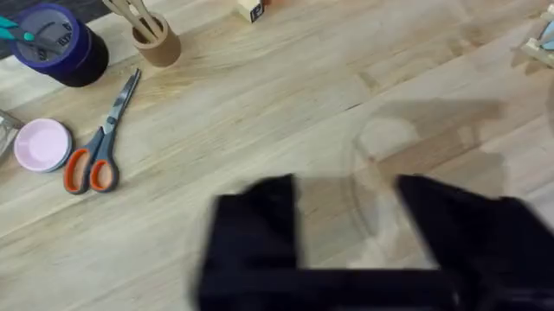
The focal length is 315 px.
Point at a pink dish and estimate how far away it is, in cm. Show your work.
Position in the image: (43, 144)
Endpoints: (44, 118), (44, 172)
Span in the image = 172 - 118 = 54 px
True span ~ 8.1 cm
Distance = focal length * true span / span in the image = 315 * 8.1 / 54 = 47.2 cm
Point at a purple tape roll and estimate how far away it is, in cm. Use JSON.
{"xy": [59, 39], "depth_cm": 43.7}
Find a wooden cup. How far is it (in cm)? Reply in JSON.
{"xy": [156, 42], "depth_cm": 44.8}
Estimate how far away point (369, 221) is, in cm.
45.2
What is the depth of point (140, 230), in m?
0.458
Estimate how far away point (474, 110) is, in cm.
47.6
